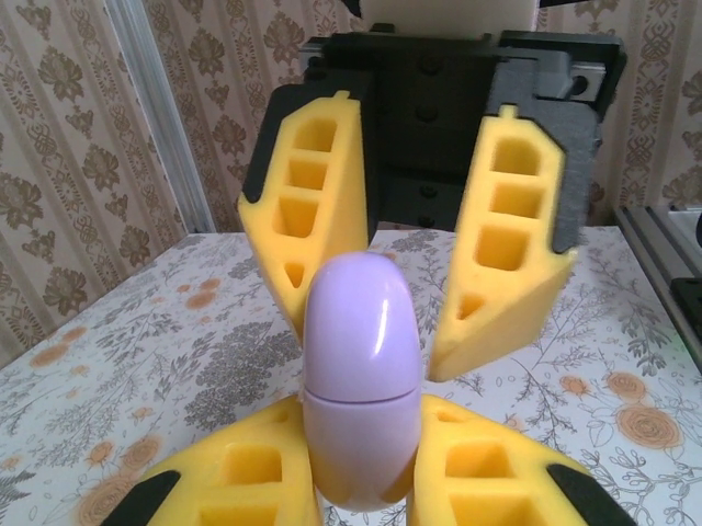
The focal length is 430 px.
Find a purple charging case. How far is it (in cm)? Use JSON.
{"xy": [362, 355], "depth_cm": 6.5}
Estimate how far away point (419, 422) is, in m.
0.070
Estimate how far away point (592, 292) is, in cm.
45.6
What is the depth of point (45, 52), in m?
0.579
